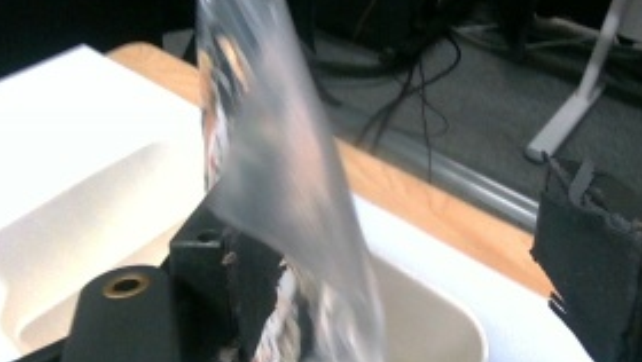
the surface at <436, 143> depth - 1.44 m
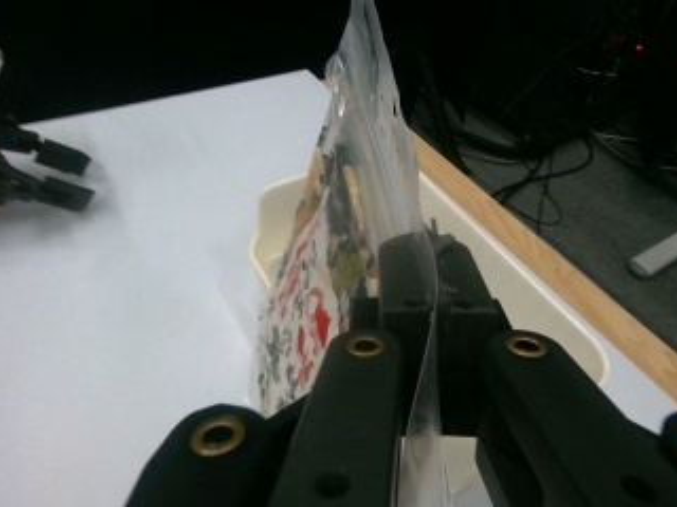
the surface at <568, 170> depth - 1.61 m
